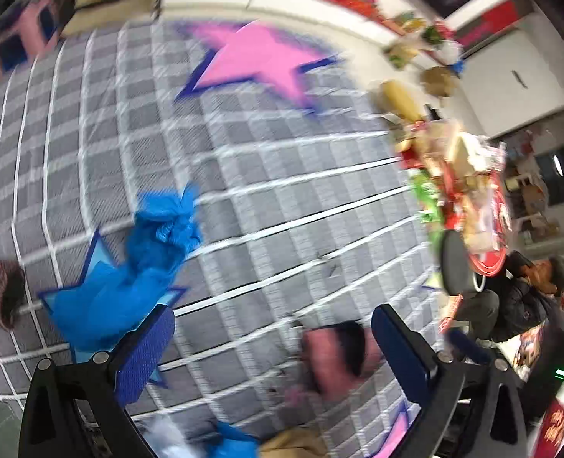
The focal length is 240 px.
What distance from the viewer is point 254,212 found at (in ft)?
0.75

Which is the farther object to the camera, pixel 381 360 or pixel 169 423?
pixel 381 360

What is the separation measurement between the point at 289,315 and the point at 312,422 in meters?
0.14

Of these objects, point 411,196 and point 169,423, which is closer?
point 169,423

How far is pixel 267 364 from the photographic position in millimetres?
203

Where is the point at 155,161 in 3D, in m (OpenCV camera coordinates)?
(-0.120, -0.066, 0.197)

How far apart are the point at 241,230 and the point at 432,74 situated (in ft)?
9.44

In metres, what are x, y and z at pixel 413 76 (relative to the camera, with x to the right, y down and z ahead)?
(1.435, -1.657, 1.864)

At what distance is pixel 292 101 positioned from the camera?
28.0 cm

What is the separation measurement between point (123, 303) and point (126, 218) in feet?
0.25

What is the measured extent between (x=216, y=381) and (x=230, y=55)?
389mm

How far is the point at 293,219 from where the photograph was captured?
24.5cm

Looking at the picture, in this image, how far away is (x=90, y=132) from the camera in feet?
0.56

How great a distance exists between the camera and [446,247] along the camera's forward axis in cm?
44.0

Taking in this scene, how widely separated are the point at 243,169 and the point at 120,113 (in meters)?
0.15

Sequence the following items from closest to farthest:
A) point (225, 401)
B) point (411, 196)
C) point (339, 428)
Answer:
point (225, 401), point (339, 428), point (411, 196)

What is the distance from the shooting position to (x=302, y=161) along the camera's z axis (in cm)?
26.4

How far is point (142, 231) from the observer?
6.64 inches

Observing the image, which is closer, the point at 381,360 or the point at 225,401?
the point at 225,401

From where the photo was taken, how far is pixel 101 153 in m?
0.17

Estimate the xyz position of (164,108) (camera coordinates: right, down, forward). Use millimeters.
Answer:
(-125, -132, 208)

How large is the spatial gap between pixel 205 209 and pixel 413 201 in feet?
1.04

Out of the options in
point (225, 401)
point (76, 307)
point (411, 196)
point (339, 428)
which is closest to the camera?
point (76, 307)
